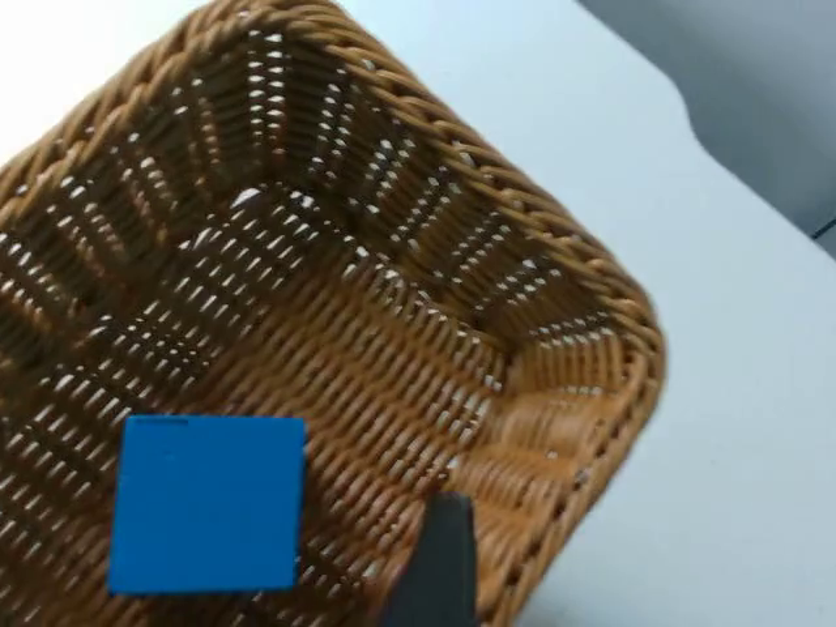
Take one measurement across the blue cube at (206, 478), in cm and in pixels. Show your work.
Actual size ≈ 5.2 cm
Opposite edges: (204, 591), (208, 417)
Apparent size = √((208 - 204)² + (591 - 417)²) = 174 px
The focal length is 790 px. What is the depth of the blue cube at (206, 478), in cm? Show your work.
Distance = focal length · actual size / apparent size = 790 · 5.2 / 174 = 23.6 cm
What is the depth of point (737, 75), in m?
0.571
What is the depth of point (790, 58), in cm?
53.5
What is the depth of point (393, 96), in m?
0.275
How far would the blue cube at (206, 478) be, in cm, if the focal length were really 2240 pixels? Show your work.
Distance = focal length · actual size / apparent size = 2240 · 5.2 / 174 = 66.9 cm
